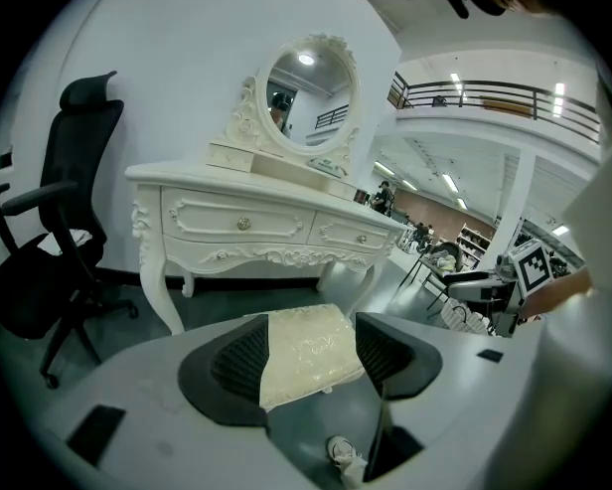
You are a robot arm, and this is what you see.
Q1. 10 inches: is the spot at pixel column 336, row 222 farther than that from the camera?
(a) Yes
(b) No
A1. a

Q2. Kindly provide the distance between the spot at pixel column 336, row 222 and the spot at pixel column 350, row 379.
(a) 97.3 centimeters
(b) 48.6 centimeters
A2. b

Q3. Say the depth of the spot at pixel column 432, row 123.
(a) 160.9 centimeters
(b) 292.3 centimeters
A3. a

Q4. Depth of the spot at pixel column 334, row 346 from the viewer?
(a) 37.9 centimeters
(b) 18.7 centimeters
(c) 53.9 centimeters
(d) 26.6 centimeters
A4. a

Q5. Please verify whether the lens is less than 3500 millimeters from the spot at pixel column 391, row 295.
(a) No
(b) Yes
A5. b

